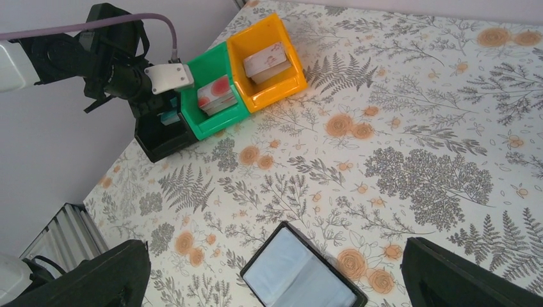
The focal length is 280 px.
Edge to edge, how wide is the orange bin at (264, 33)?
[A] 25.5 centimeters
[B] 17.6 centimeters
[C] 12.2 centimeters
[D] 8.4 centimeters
C
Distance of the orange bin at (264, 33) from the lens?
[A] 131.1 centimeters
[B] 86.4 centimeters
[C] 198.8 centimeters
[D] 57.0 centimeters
D
